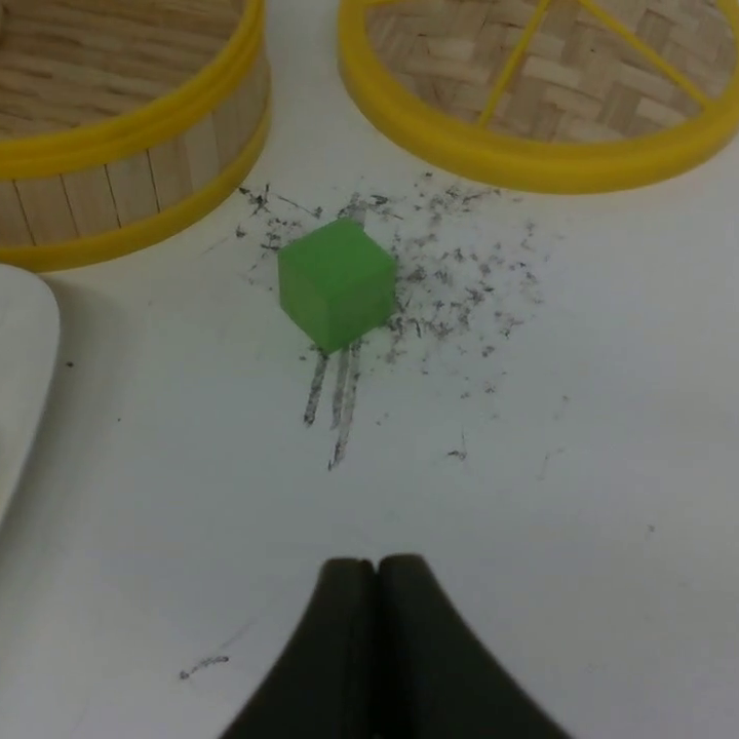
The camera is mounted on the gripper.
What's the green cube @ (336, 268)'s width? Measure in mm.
Looks like 49mm.

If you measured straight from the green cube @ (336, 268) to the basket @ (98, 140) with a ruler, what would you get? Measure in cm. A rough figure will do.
10cm or so.

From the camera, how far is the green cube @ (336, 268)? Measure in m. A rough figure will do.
I'd estimate 0.36m.

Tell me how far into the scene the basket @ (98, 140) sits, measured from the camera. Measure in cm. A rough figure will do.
Somewhere near 36cm.

